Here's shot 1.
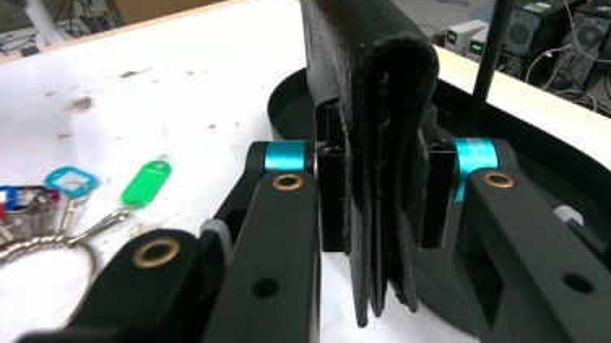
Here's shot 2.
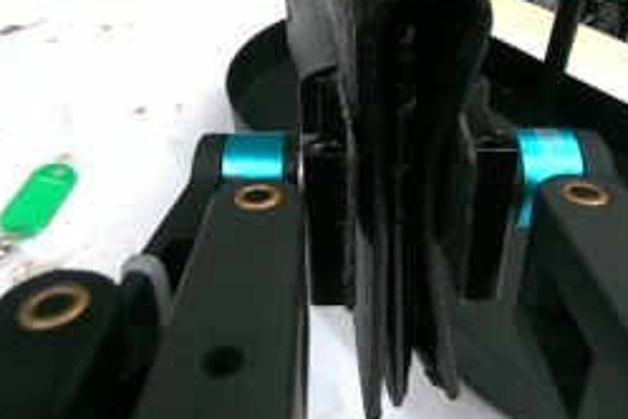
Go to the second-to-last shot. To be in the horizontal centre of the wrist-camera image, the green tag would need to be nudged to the right.
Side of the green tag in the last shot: left.
